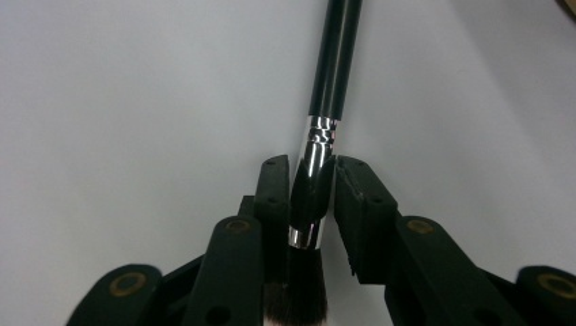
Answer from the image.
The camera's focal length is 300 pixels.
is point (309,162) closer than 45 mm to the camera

Nope

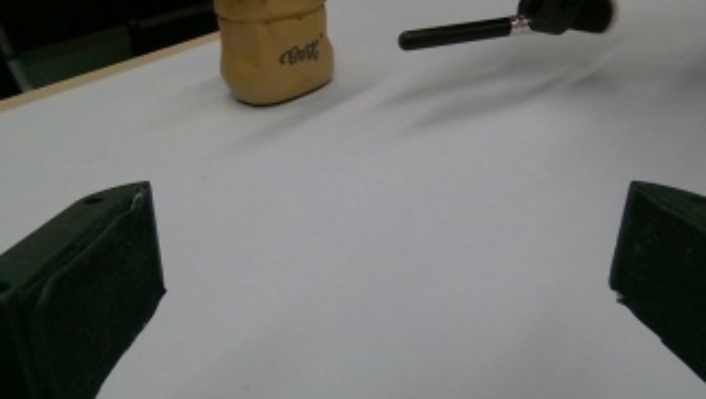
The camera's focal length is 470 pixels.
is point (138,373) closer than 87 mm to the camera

Nope

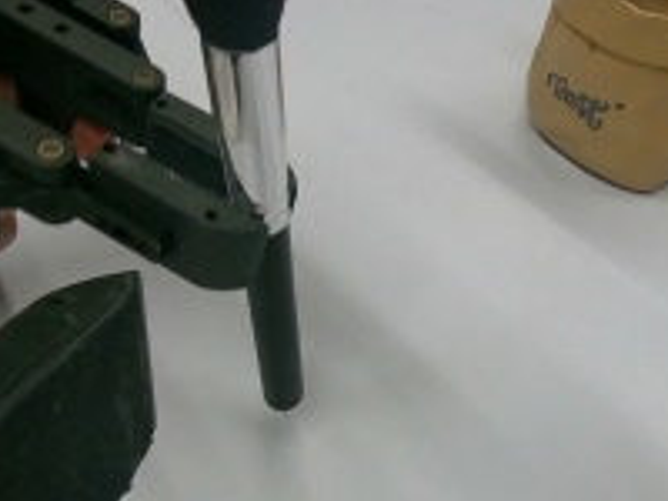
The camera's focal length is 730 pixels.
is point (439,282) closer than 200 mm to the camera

Nope

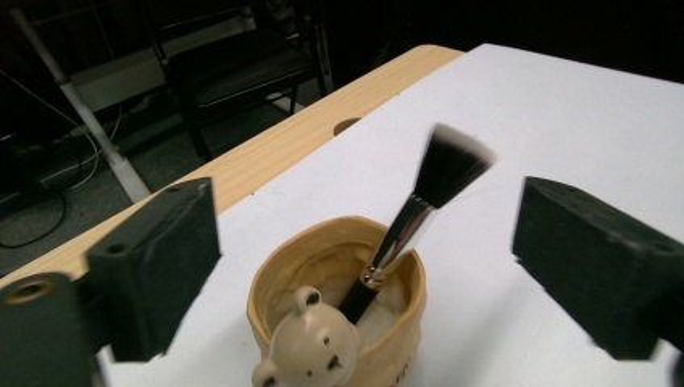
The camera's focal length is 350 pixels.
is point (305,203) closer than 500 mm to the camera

Yep

